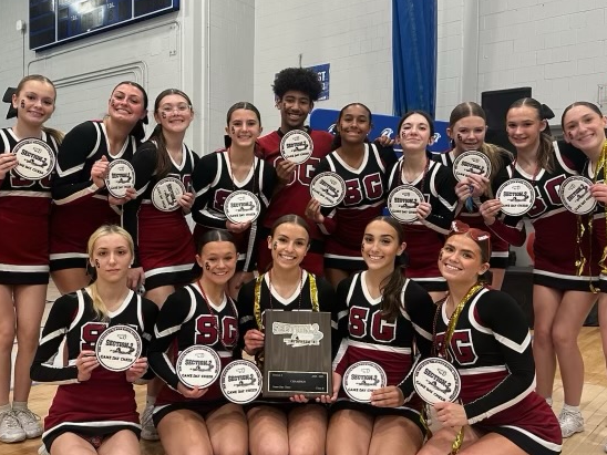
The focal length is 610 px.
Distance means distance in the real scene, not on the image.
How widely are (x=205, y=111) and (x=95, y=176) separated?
19.2 feet

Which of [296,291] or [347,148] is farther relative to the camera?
[347,148]

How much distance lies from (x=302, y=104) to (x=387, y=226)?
44.0 inches

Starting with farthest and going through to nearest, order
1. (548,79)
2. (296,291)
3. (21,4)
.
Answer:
(21,4) → (548,79) → (296,291)

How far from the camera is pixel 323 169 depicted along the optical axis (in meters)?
3.15

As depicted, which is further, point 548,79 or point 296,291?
point 548,79

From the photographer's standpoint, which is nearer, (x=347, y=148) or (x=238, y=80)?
(x=347, y=148)

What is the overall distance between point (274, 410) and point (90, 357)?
85cm

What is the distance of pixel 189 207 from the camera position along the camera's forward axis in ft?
9.76

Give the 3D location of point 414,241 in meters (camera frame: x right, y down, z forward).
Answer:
(0.54, 0.07, 3.00)

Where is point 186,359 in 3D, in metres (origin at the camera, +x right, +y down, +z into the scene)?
(-0.48, 0.54, 2.47)

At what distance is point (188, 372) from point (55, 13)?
29.2ft

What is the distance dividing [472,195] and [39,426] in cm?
236

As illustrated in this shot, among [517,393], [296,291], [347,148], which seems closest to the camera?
[517,393]

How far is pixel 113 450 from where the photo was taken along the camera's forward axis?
2.31 meters

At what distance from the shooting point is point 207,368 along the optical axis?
97.5 inches

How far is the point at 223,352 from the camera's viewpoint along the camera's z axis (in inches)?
104

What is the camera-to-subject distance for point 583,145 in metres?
2.78

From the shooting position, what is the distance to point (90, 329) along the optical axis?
241 cm

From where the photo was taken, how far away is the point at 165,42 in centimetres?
841

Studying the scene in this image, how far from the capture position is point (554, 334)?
297 cm

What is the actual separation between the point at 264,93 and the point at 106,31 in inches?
102

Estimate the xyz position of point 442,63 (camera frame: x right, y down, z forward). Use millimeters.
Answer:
(1616, -1912, 7198)
